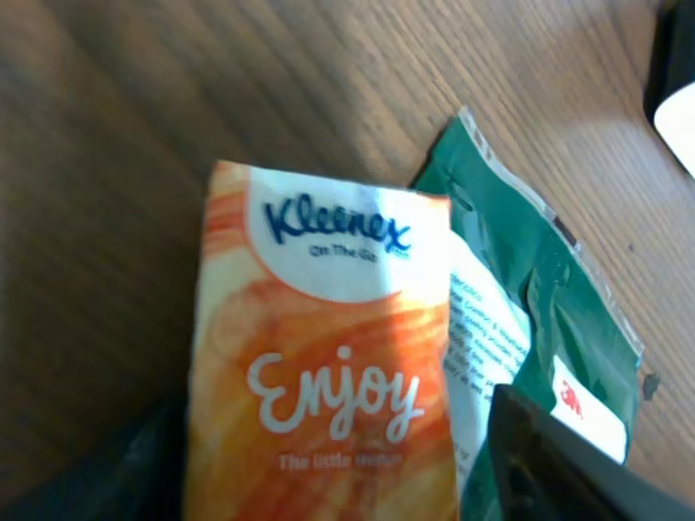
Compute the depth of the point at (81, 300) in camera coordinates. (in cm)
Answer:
8.9
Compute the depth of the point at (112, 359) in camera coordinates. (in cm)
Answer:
9.1
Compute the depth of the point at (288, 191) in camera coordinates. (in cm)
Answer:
8.2
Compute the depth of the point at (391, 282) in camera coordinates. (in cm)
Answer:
8.5
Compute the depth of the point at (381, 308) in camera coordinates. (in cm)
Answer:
8.4
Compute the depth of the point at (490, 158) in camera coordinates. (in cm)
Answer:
16.6
